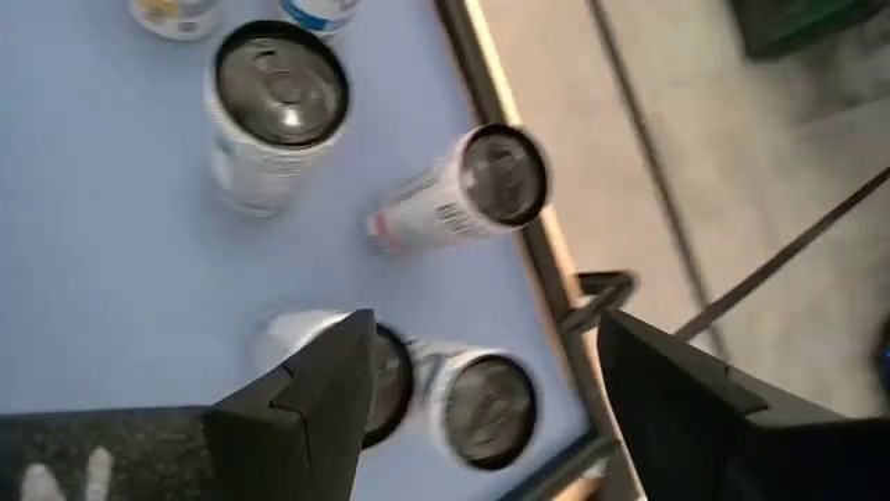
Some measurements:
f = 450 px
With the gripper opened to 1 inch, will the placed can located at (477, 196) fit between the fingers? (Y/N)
N.
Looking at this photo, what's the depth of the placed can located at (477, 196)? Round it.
9 inches.
